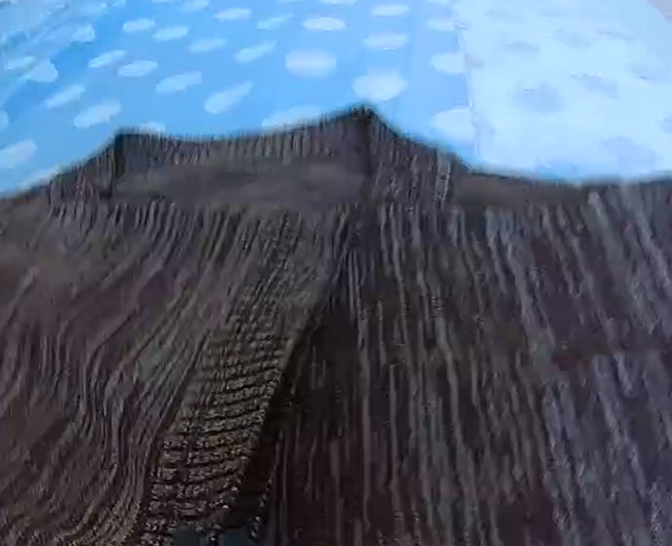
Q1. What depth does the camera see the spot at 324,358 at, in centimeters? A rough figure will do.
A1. 17 cm

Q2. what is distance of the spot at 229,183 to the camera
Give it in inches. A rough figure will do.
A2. 10 in

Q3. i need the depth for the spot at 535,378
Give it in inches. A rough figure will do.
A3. 7 in

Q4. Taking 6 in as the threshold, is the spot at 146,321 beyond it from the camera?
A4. yes

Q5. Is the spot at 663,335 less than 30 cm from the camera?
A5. yes

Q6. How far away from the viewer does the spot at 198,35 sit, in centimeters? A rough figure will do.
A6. 44 cm

